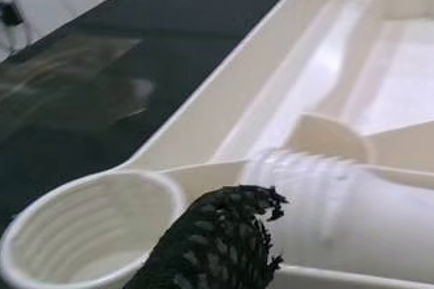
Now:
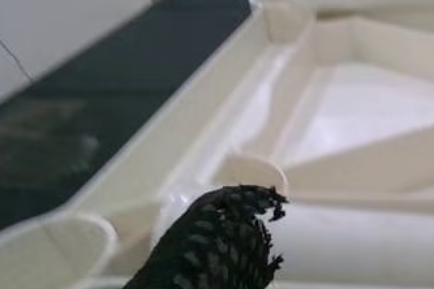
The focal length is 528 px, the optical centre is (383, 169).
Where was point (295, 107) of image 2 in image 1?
[365, 64]
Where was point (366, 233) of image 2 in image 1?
out of view
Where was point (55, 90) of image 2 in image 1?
[106, 25]
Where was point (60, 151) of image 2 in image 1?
[113, 93]
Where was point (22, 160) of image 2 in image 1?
[74, 100]
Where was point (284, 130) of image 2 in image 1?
[355, 90]
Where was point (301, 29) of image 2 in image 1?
out of view
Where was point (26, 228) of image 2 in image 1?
[85, 183]
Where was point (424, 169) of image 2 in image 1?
out of view
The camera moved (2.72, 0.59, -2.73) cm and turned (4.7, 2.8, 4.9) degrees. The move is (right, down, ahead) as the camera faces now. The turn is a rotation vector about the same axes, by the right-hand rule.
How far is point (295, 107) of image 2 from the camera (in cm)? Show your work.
In image 1: (365, 64)
Lens distortion: small
Corrected for the turn = (365, 64) rotated by (-4.7, -2.8, -4.9) degrees = (333, 111)
Disparity in x = 333 - 295 = 38 px
Pixels from centre = 333 - 383 = -50 px
Depth = (focal length · move right - pixels from centre · move ahead) / disparity = (528 · 2.72 - (-50) · (-2.73)) / 38 = (1436.16 - 136.5) / 38 = 1299.66 / 38 = 34.2 cm
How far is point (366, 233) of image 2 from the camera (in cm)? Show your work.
In image 1: out of view, so can't triangulate
Depth by eye ≈ 18.5 cm
